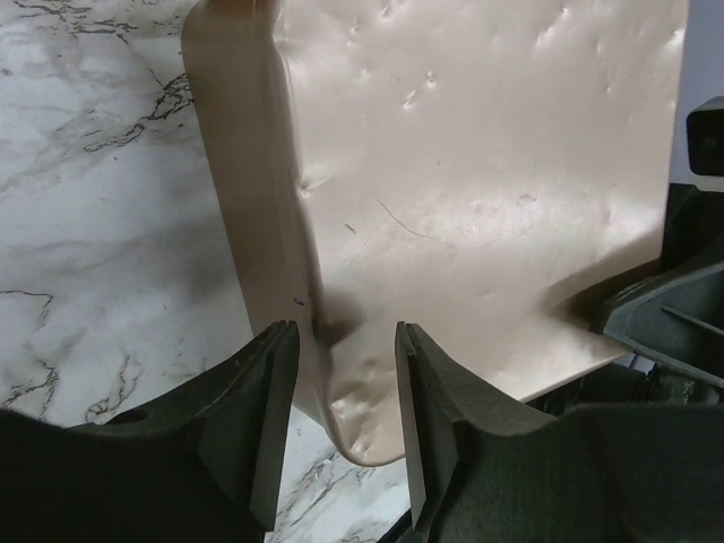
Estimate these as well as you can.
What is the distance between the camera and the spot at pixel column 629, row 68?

0.174m

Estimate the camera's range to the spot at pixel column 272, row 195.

0.140m

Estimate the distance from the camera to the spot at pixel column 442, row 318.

0.164m

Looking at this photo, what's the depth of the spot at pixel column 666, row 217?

0.244m

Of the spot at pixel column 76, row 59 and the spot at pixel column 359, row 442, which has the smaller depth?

The spot at pixel column 76, row 59

